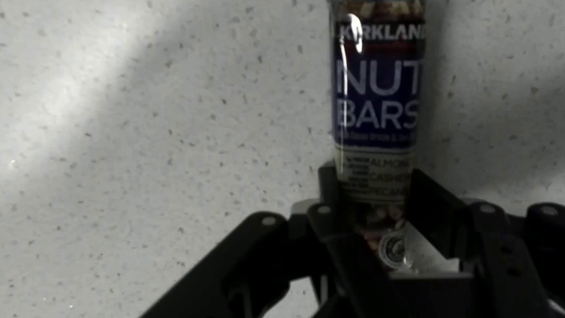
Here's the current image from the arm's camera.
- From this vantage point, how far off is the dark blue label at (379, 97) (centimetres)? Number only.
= 12.8
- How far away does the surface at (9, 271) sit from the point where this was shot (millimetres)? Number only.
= 209
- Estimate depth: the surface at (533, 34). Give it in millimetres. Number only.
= 138
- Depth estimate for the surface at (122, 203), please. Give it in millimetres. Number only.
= 186
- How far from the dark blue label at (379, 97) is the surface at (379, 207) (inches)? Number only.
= 1.8
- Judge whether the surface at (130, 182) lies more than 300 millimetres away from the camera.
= no
